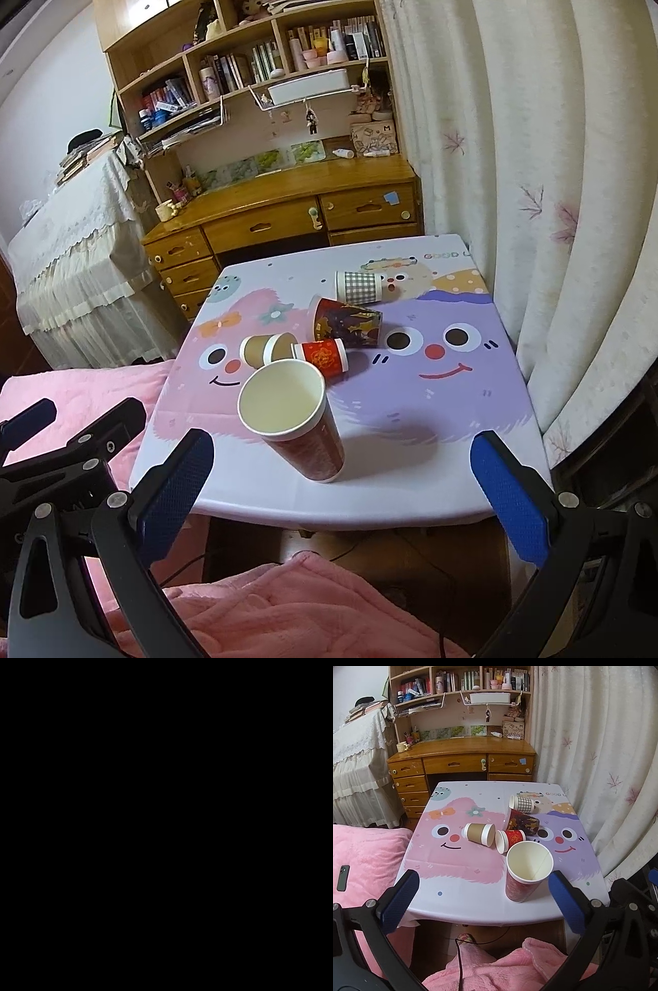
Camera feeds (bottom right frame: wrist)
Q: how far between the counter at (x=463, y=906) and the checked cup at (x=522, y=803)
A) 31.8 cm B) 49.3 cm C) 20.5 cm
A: B
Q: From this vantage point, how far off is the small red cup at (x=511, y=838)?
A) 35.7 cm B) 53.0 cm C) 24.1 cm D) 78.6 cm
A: B
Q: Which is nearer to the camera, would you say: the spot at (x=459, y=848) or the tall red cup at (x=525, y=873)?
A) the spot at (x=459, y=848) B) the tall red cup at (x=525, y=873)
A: B
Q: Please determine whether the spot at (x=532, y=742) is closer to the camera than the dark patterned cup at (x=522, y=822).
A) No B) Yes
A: A
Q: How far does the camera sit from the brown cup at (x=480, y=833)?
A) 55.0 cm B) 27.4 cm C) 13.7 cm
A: A
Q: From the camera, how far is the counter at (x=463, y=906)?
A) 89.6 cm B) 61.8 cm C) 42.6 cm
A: C
